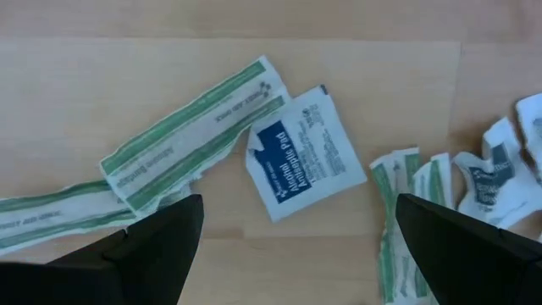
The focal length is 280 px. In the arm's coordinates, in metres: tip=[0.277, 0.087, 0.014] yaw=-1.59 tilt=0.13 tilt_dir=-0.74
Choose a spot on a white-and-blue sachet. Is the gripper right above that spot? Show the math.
White-and-blue sachet: pixel (304, 152)
Where the gripper would land: (290, 183)
Gap right in the picture: about 0.007 m
Gap up in the picture: about 0.015 m
Picture right, in the arm's axes = (cos(yaw), sin(yaw)) = (cos(-1.59), sin(-1.59)) = (-0.019, -1.000)
Picture up, in the arm's axes = (-sin(yaw), cos(yaw)) = (1.000, -0.019)
Move = gap right * picture right + gap up * picture up = 0.007 * (-0.019, -1.000) + 0.015 * (1.000, -0.019) = (0.015, -0.007) m
Target = tip + move = (0.277, 0.087) + (0.015, -0.007) = (0.292, 0.080) m
Length of the move = sqrt(0.015^2 + (-0.007)^2) = 0.017 m
Lined up (within 0.02 m)? 0.017 < 0.02, so yes
